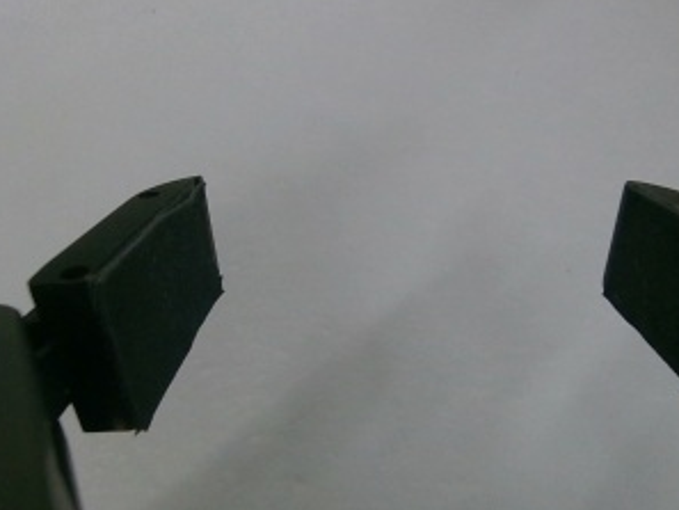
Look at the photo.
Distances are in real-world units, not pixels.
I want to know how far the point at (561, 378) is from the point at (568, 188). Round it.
Roughly 7 cm.
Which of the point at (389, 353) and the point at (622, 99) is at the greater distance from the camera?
The point at (622, 99) is further away.
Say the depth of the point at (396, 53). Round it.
Roughly 21 cm.
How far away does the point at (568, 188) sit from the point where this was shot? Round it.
It's about 18 cm away.
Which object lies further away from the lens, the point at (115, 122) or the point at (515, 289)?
My answer is the point at (115, 122).
